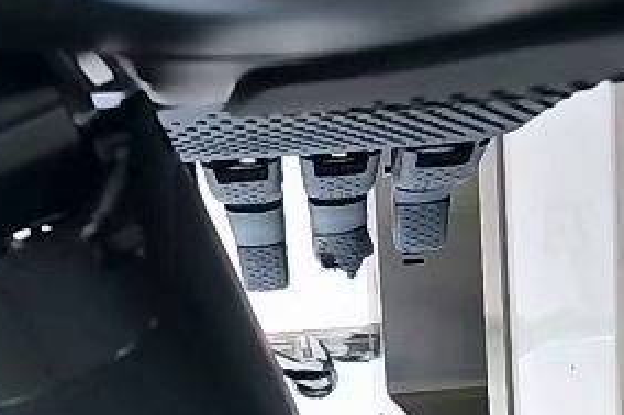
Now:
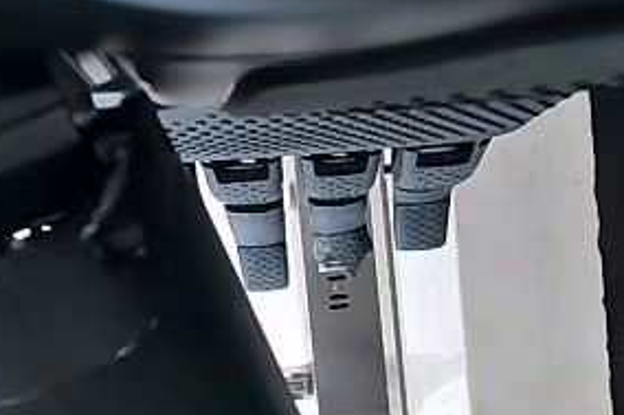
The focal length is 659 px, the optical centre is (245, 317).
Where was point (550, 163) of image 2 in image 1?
out of view
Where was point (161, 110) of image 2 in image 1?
on the gripper
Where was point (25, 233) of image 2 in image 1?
on the gripper
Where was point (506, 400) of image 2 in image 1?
out of view
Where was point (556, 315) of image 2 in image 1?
out of view
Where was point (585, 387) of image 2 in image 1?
out of view
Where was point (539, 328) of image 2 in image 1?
out of view
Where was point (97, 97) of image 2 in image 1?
on the gripper
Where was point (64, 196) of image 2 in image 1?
on the gripper
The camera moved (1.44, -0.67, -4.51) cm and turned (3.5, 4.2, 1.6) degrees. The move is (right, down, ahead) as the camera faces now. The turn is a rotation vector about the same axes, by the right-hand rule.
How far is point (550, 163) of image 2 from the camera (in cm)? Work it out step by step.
Same point in image 1: out of view, so can't triangulate
Depth ≈ 26.3 cm
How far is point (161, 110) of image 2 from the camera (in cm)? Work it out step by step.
Same point in image 1: it moves with the camera, so can't triangulate
Depth ≈ 6.7 cm
